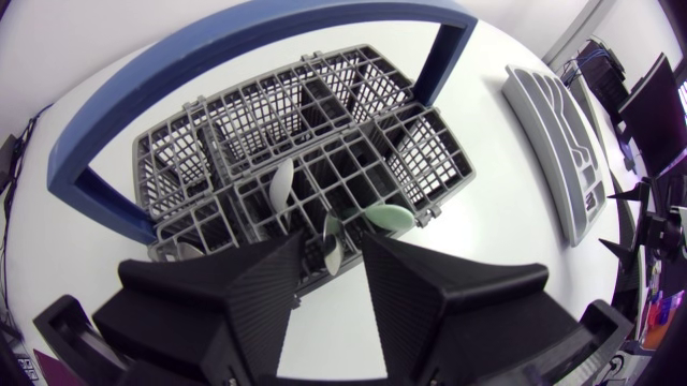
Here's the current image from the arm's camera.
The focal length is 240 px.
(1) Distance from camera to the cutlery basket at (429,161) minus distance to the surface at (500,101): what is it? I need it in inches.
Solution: -8.7 inches
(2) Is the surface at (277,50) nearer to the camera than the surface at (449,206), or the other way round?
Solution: the surface at (449,206)
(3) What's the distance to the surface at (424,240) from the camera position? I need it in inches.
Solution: 10.1 inches
